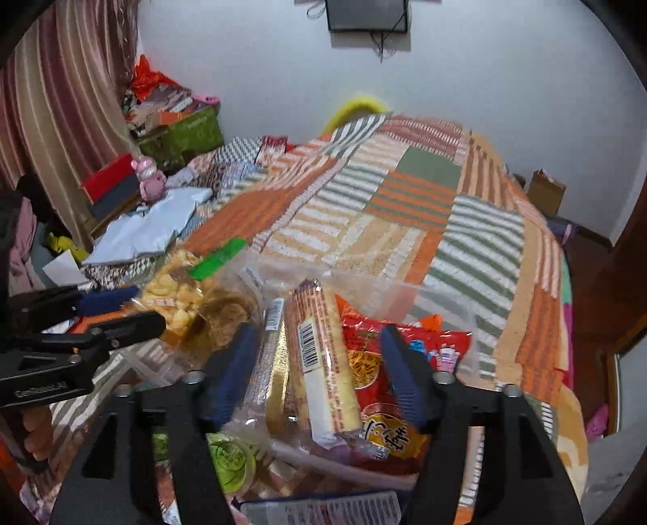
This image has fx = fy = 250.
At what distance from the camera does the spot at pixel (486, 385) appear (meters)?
0.177m.
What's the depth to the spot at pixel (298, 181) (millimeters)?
404mm.
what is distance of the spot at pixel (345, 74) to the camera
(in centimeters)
104.6cm.
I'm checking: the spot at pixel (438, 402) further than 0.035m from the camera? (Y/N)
Y.
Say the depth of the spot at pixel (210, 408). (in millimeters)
63mm.
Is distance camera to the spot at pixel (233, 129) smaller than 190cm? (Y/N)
Y.
